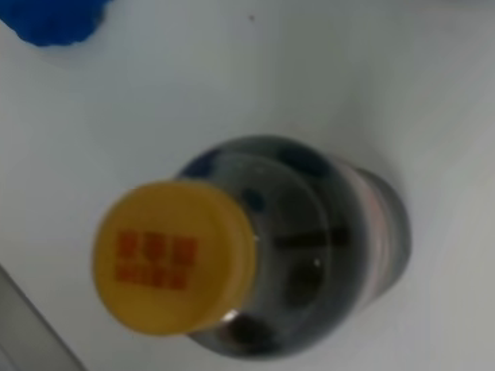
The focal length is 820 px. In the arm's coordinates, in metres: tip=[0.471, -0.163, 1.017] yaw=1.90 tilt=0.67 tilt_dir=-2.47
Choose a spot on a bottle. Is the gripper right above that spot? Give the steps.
Bottle: at (255, 263)
Spot straight below the gripper: (334, 280)
Gap right in the picture: about -0.011 m
Gap up in the picture: about 0.004 m
Picture right, in the arm's axes = (cos(yaw), sin(yaw)) = (cos(1.90), sin(1.90)) = (-0.323, 0.946)
Picture up, in the arm's axes = (-sin(yaw), cos(yaw)) = (-0.946, -0.323)
Move = gap right * picture right + gap up * picture up = -0.011 * (-0.323, 0.946) + 0.004 * (-0.946, -0.323) = (0.000, -0.012) m
Goal = tip + move = (0.471, -0.163) + (0.000, -0.012) = (0.471, -0.175) m
Length of the move = sqrt(0.000^2 + (-0.012)^2) = 0.012 m
Lined up (within 0.02 m)? 0.012 < 0.02, so yes
